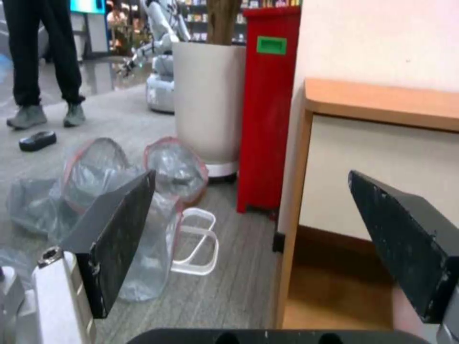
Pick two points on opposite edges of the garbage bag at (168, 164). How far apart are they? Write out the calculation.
True span: about 28.2 cm
Edge pixels: (149, 145), (198, 195)
Apparent span = sqrt((198 - 149)^2 + (195 - 145)^2) = 70 px
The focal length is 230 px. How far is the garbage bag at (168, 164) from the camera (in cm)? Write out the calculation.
Distance = focal length * true span / apparent span = 230 * 28.2 / 70 = 92.7 cm
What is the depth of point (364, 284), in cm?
60.5
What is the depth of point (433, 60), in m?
0.564
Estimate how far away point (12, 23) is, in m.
1.375
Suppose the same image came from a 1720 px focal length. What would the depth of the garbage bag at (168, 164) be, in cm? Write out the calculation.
Distance = focal length * true span / apparent span = 1720 * 28.2 / 70 = 692.9 cm
